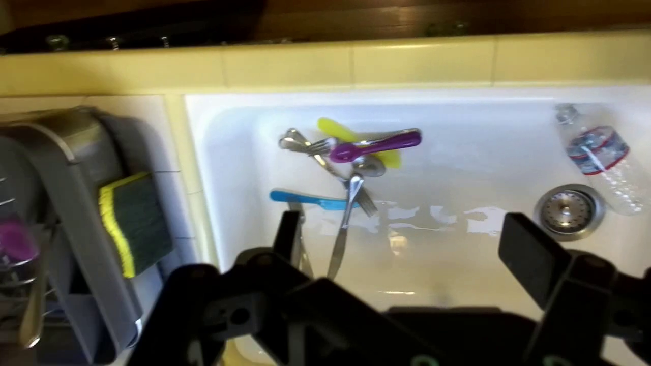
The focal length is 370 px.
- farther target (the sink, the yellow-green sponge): The sink.
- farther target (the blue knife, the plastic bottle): The blue knife.
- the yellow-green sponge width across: 78 mm.
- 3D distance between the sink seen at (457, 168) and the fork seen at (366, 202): 168 mm.
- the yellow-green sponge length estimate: 121 mm.
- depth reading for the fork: 687 mm.
